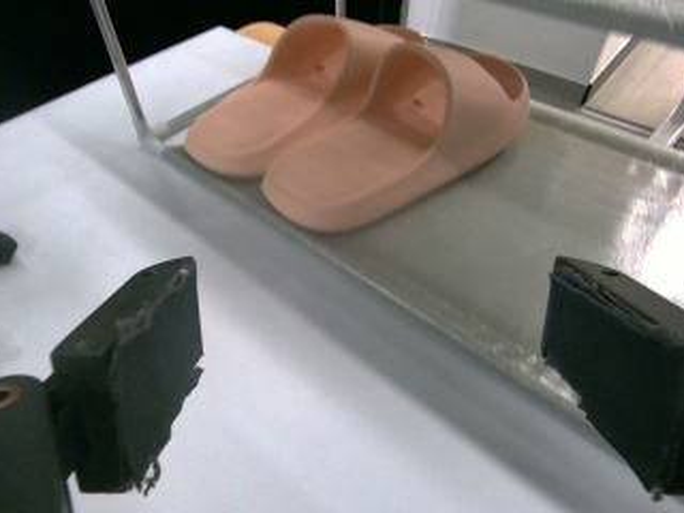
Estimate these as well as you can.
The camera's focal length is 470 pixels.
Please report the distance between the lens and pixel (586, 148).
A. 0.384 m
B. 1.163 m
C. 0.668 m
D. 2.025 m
A. 0.384 m
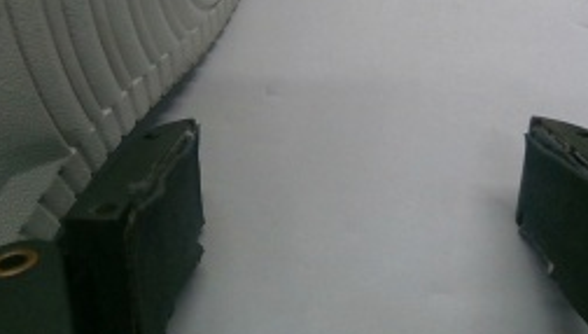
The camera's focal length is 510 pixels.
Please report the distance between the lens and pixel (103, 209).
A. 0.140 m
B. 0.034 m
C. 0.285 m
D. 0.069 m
D. 0.069 m
